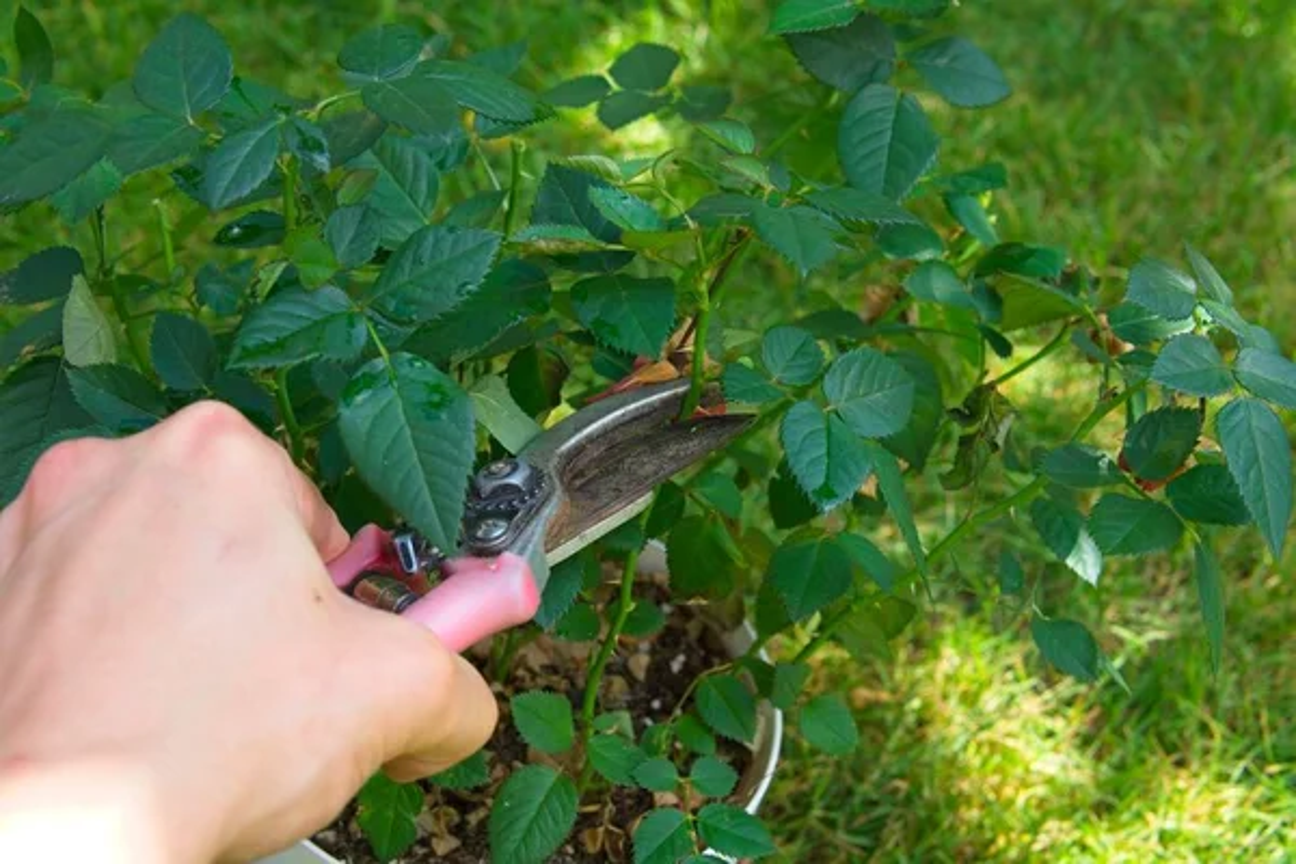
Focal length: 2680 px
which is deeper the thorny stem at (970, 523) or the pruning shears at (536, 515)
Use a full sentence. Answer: As for the thorny stem at (970, 523) and the pruning shears at (536, 515), the farther away is the thorny stem.
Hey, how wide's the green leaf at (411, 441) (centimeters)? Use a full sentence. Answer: The breadth of the green leaf at (411, 441) is about 3.0 cm.
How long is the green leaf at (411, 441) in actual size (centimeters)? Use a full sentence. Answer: Judging from the image, the green leaf at (411, 441) is about 4.9 cm long.
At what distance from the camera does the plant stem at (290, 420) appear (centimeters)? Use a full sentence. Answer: Along the camera's viewing axis, the plant stem at (290, 420) is 74.7 cm out.
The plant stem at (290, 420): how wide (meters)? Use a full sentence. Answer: Side to side, the width of the plant stem at (290, 420) is about 0.004 m.
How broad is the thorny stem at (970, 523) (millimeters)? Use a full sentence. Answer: The span of the thorny stem at (970, 523) from edge to edge is 4 mm.
